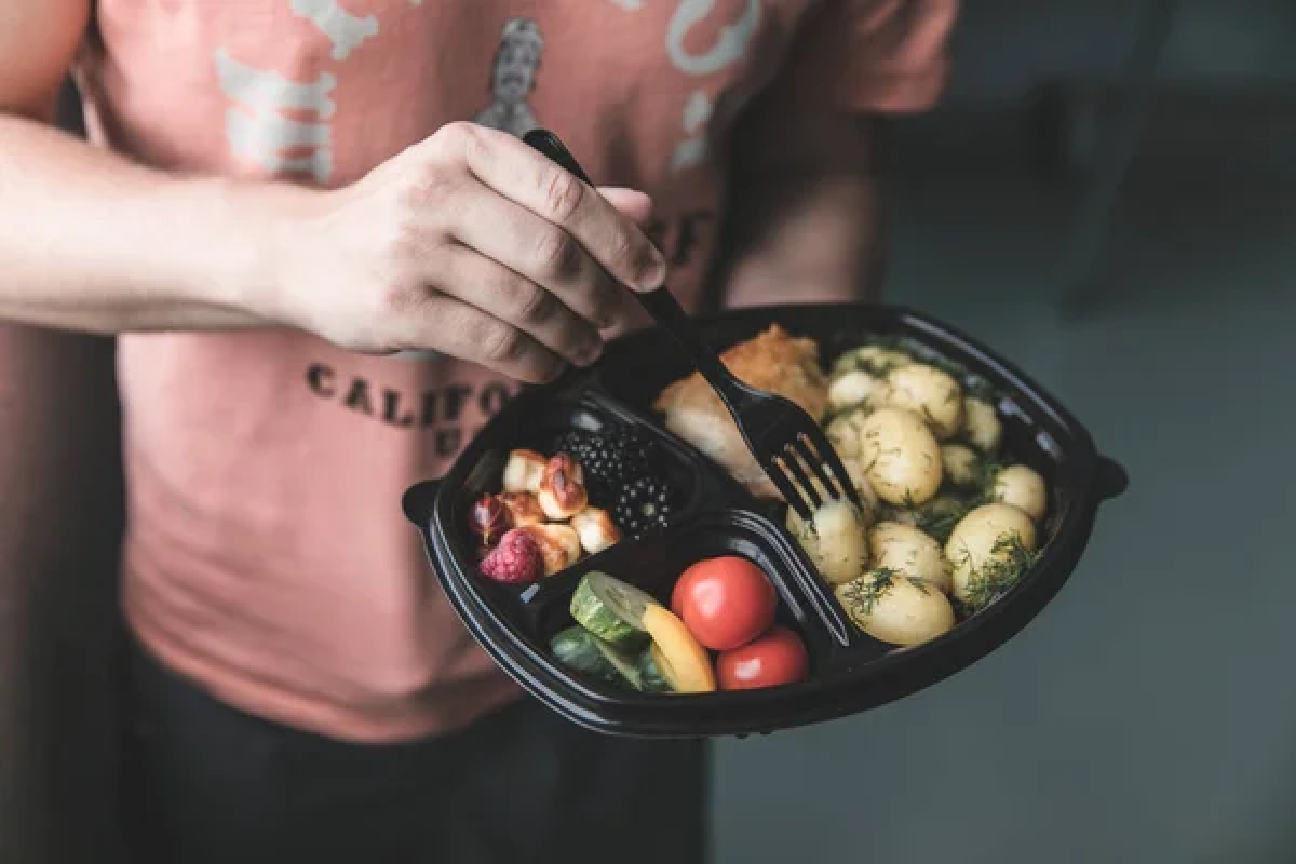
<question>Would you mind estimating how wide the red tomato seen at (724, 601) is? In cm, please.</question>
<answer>3.6</answer>
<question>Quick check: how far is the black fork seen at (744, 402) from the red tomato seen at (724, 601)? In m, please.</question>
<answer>0.080</answer>
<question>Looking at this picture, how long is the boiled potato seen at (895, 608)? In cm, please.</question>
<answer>4.2</answer>
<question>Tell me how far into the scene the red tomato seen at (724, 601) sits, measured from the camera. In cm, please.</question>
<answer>63.3</answer>
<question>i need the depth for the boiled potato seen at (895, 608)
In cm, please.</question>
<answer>63.7</answer>
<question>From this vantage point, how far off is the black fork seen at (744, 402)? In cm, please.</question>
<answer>67.5</answer>
